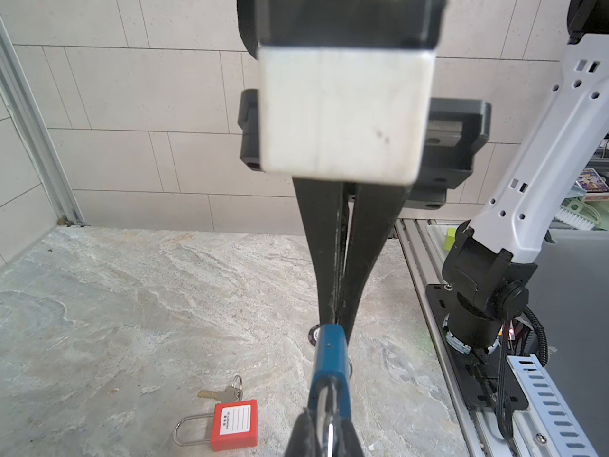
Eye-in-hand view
**Question:** Please tell me the depth of the point at column 33, row 443 as seen from the camera.
**Answer:** ~33.3 cm

**Question:** What distance separates the point at column 265, row 443 from the camera?
**Answer:** ~32.9 cm

**Question:** Work out whether the point at column 248, row 202 or the point at column 469, row 107 is the more distant one.
**Answer:** The point at column 248, row 202

**Question:** As seen in the photo, which lies farther from the camera: the point at column 208, row 88 or the point at column 109, row 306?
**Answer:** The point at column 208, row 88

**Question:** I want to know how far the point at column 598, row 42 is from the camera.
**Answer:** ~26.9 cm

